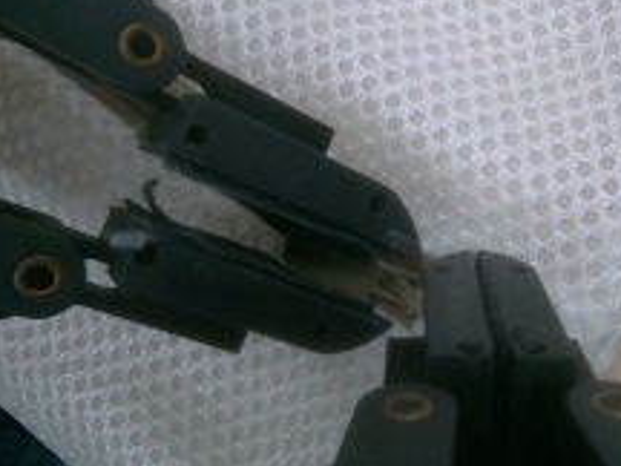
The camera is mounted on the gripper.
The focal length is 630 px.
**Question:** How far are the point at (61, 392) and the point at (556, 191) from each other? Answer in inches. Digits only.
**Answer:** 4

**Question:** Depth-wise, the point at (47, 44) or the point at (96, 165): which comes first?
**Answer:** point at (47, 44)

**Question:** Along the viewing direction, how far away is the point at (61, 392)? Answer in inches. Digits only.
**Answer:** 5

